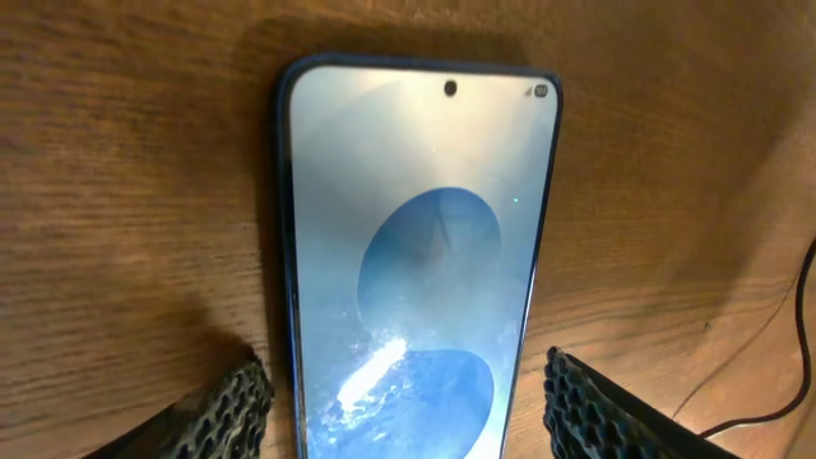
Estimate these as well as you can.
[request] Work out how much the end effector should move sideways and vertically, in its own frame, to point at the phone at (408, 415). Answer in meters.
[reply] 0.001 m right, 0.027 m down
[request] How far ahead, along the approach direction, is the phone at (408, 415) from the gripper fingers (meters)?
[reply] Approximately 0.012 m
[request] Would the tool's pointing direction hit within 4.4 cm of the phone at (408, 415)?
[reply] Yes
